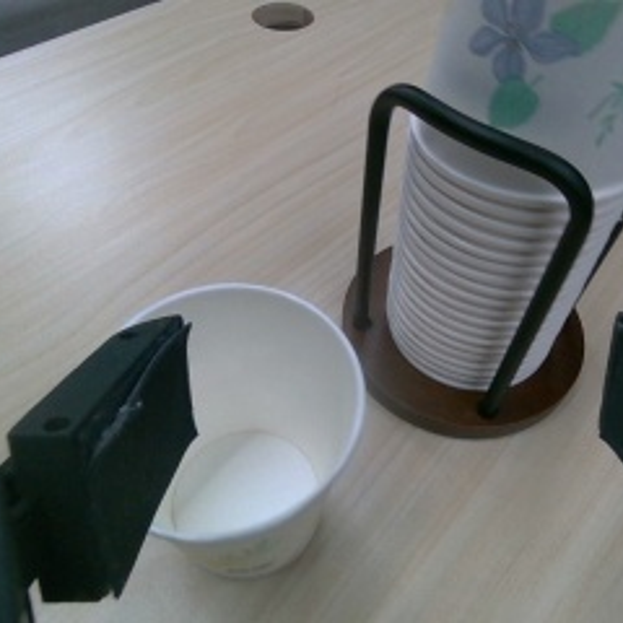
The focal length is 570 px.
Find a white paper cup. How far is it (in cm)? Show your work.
Pixel: (276, 372)
Edge pixels: (243, 287), (268, 572)
Size in pixels = √((268 - 243)² + (572 - 287)²) = 286 px
Real size ≈ 9.3 cm
Depth = focal length · real size / size in pixels = 570 · 9.3 / 286 = 18.5 cm
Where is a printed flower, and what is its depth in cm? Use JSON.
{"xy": [512, 37], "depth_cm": 12.9}
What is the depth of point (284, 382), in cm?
19.8
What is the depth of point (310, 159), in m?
0.336
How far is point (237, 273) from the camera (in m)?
0.275
